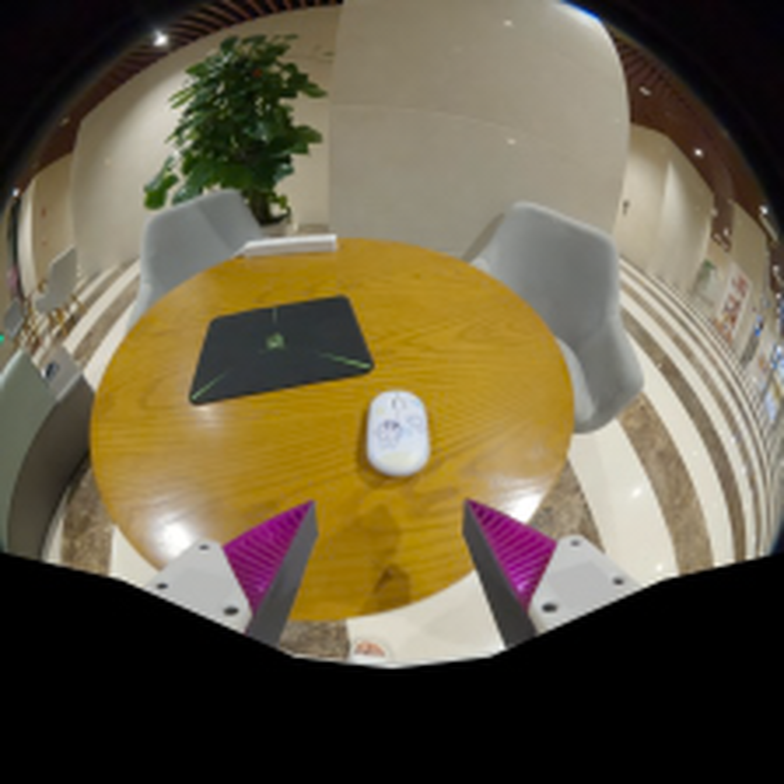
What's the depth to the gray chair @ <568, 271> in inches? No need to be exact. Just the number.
38
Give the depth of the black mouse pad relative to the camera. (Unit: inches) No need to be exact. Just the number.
16
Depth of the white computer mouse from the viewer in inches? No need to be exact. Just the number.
12
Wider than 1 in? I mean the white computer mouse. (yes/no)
yes
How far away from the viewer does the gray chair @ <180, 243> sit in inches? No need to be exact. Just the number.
36
